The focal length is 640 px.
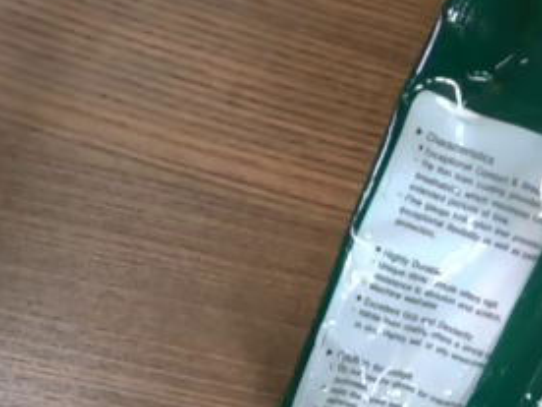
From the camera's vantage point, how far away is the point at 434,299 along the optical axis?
179 millimetres

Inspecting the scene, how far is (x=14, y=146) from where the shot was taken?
7.59 inches

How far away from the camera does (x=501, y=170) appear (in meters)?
0.173

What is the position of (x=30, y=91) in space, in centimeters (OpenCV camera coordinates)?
(-6.8, -3.2, 19.0)

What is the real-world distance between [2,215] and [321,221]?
0.310 feet

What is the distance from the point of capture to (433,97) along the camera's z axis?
174 mm

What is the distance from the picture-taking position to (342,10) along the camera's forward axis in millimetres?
179

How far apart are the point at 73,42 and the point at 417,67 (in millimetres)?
96

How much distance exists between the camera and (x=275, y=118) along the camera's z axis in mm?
185

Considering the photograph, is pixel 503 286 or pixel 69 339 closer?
pixel 503 286

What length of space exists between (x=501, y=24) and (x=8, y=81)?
0.456 feet

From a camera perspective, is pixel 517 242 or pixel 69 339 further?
pixel 69 339

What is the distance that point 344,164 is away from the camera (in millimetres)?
186

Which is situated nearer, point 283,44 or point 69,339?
point 283,44

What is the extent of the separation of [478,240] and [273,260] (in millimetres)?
60

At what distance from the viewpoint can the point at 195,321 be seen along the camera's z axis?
7.80 inches

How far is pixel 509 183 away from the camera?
0.173 meters

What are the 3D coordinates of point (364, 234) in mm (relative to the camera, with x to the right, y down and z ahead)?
(27, 9, 179)

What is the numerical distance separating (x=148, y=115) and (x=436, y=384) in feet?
0.379

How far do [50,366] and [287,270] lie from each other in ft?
0.267

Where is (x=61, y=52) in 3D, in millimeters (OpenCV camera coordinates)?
(-58, -42, 187)
